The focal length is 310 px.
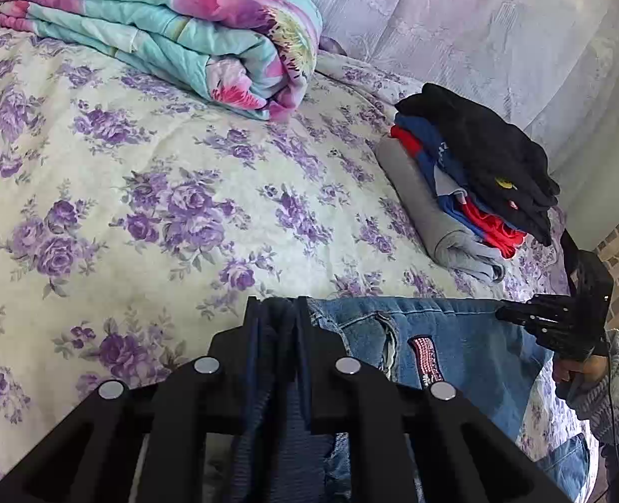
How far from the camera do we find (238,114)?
26.7 cm

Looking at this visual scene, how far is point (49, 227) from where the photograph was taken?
11.1 centimetres

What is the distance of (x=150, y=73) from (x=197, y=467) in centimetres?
31.7

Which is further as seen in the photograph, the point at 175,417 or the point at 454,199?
the point at 454,199

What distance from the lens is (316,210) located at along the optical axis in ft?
0.836

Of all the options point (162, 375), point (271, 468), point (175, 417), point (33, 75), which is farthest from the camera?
point (33, 75)

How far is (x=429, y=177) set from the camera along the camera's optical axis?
0.348m

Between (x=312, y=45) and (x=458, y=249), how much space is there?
11.78 inches

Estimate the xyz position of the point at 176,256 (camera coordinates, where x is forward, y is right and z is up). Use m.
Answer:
(0.149, -0.068, -0.003)

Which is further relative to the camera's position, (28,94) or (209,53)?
(209,53)

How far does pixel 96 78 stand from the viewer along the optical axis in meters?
0.185

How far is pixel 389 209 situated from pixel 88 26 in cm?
39.5

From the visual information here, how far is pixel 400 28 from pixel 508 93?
0.320 m

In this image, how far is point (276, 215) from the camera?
0.686 ft

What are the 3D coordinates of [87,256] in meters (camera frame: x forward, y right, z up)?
(0.120, -0.105, -0.004)

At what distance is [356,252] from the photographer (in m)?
0.261

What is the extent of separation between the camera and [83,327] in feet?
0.335

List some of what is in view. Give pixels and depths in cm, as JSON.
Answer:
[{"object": "folded turquoise floral quilt", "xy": [179, 26], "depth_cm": 21.5}, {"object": "purple-flowered bedspread", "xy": [78, 202], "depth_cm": 12.9}]
